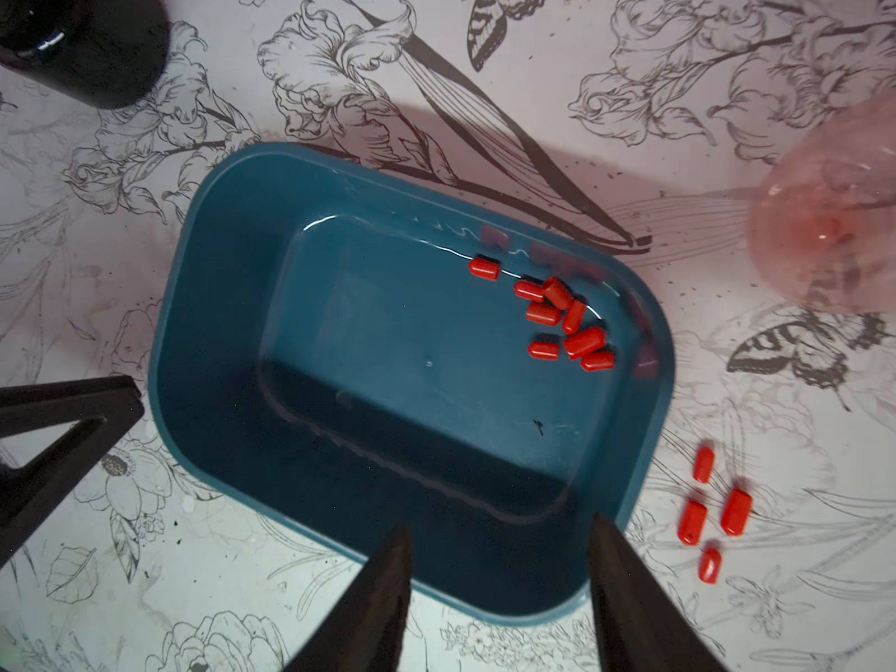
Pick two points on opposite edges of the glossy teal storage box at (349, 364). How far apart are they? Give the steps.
Real span: about 24.4 cm
Edge pixels: (165, 298), (645, 472)
Apparent span = sqrt((645 - 165)^2 + (472 - 298)^2) = 511 px
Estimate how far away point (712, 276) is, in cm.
21.5
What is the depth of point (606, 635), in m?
0.084
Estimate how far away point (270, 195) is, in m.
0.210
